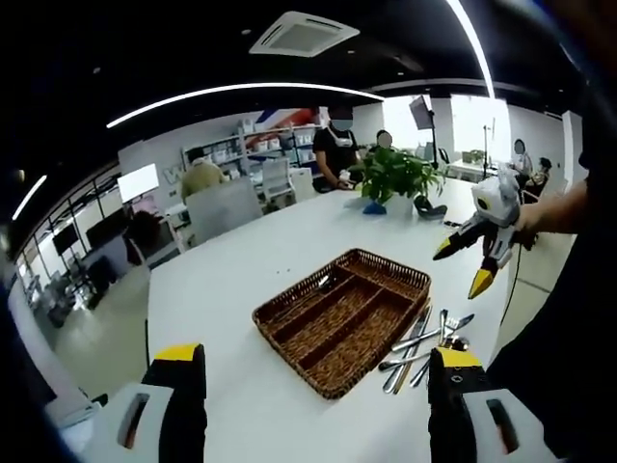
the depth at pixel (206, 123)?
3.853 meters.
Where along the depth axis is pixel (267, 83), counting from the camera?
2.814 meters.
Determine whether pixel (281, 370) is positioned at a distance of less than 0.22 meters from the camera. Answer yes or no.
No.
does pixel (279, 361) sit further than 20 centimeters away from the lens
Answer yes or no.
Yes.
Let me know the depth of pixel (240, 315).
0.492 meters.
